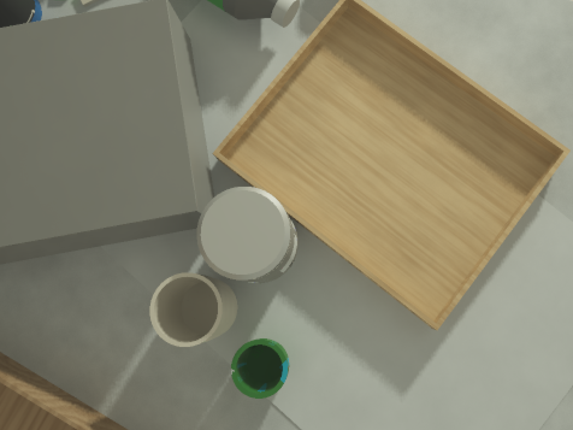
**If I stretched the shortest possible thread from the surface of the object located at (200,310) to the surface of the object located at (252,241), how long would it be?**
approximately 1.0 centimeters

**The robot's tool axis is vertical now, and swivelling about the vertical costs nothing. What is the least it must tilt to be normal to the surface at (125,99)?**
approximately 0°

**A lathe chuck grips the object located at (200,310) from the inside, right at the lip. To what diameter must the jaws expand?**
approximately 5.2 centimeters

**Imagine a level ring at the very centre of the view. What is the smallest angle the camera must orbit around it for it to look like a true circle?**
approximately 9°

